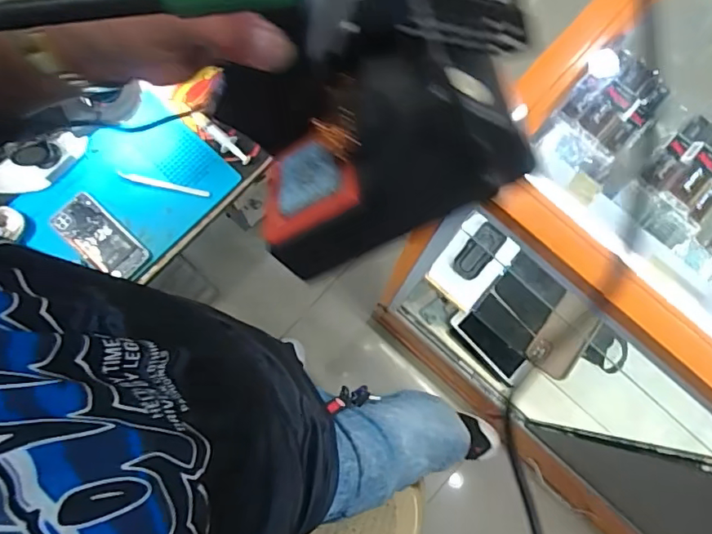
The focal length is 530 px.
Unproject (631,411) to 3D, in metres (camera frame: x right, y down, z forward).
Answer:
(0.575, 0.301, 1.114)

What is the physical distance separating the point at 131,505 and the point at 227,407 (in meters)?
0.164

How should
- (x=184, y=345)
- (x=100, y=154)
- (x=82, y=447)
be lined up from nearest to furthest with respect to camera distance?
(x=82, y=447) < (x=184, y=345) < (x=100, y=154)

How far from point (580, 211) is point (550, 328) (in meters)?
0.534

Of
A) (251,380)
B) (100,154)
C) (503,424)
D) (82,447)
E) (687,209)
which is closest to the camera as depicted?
(82,447)

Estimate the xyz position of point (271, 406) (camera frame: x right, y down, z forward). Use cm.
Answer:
(-8.0, 13.1, 50.3)

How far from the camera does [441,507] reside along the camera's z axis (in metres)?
1.617

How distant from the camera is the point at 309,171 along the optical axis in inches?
10.01

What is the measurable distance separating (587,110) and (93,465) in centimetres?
72.3

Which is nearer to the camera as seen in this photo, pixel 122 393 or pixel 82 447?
pixel 82 447

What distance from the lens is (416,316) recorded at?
3.971ft

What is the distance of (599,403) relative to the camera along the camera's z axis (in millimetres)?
1154

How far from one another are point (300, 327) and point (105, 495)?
4.155ft

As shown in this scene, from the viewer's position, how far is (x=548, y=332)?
95.0 centimetres

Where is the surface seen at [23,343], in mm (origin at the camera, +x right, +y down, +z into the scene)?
(-180, 41, 289)

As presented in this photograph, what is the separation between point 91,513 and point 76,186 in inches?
27.83

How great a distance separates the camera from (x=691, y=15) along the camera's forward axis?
0.895m

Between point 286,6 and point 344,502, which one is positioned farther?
point 344,502

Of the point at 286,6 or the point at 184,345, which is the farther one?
the point at 184,345

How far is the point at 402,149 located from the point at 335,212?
41 mm

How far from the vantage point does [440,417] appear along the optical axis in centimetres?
86.2

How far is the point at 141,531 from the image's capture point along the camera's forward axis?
0.900 ft

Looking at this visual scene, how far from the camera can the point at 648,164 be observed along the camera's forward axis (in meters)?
0.732
